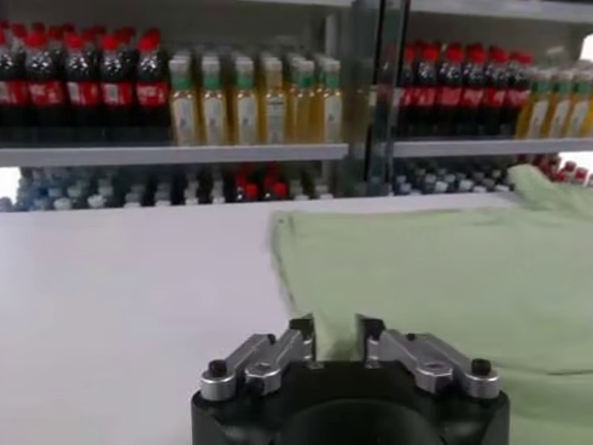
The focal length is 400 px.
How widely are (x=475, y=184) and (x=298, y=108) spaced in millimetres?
649

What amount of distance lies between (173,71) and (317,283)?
0.742 m

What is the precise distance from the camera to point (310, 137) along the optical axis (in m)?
1.024

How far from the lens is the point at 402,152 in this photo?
106.5 cm

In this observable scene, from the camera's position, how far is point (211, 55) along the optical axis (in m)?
1.008

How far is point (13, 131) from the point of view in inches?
35.25

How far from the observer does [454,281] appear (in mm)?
357

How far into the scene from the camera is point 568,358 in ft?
0.890

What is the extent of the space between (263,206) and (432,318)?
254 millimetres

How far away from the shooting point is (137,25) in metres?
1.133

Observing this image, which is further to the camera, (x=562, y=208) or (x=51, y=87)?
(x=51, y=87)

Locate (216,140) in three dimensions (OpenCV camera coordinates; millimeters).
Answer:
(-191, -196, 972)

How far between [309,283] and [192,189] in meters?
0.805

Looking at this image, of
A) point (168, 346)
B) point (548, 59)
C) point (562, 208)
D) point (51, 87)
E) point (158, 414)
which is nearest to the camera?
point (158, 414)

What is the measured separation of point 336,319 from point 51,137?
0.879 m

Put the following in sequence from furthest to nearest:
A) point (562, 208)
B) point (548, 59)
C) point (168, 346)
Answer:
1. point (548, 59)
2. point (562, 208)
3. point (168, 346)

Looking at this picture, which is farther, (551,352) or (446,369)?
(551,352)

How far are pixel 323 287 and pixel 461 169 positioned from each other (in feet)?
3.800

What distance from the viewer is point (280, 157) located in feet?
3.306

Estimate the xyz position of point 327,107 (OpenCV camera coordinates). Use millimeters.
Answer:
(79, -286, 992)

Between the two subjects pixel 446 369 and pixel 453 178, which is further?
pixel 453 178

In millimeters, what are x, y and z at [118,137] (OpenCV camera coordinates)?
(-410, -196, 939)

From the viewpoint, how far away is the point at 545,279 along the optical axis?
36.4cm
